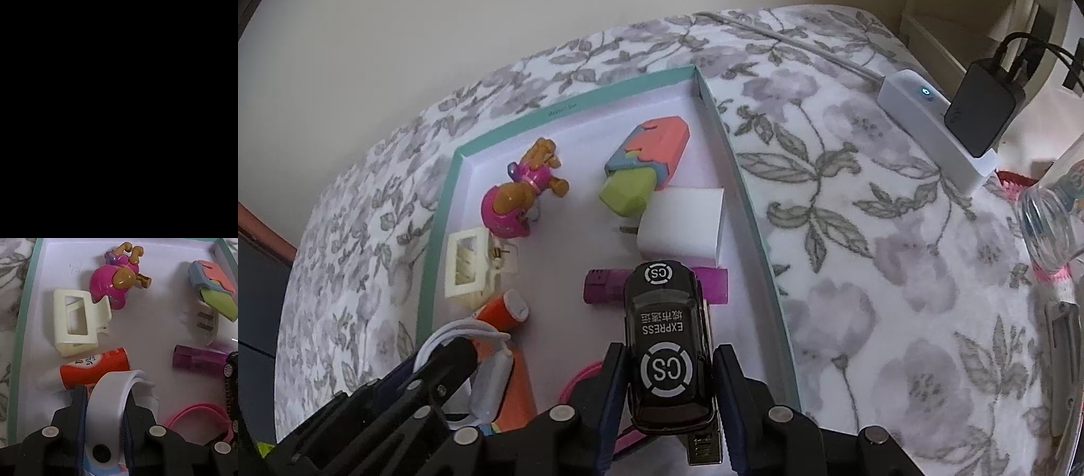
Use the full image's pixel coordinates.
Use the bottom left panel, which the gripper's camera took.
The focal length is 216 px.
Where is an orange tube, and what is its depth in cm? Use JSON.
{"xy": [94, 370], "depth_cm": 15.5}
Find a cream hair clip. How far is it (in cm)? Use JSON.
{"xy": [75, 323], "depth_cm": 16.9}
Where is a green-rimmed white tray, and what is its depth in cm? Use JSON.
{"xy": [20, 340], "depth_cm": 16.6}
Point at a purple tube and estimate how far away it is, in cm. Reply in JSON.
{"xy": [197, 362], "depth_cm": 17.3}
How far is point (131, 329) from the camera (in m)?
0.197
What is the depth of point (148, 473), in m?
0.065
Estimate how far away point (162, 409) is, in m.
0.166
